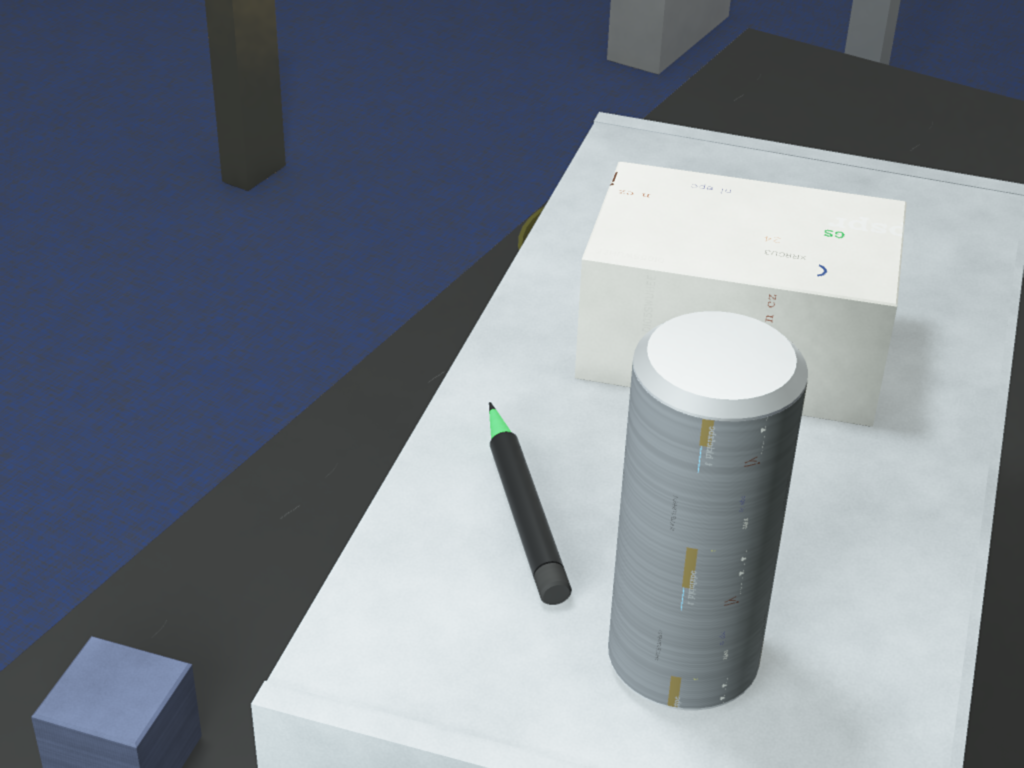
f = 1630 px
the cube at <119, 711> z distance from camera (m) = 0.77
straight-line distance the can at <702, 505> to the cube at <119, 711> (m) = 0.38
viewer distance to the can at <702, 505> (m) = 0.50
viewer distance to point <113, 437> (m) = 2.50
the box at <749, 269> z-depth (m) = 0.66
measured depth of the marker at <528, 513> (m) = 0.62
